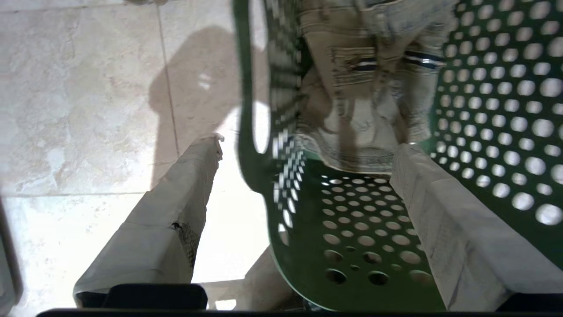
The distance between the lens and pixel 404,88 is 44.1 centimetres.
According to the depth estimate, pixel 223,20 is 48.3 centimetres from the camera.
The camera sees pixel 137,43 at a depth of 47.4 centimetres.
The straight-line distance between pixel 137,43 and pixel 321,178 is 37.8 centimetres.
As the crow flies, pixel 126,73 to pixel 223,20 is 19.0 centimetres.
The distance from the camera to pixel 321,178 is 44.1 centimetres.
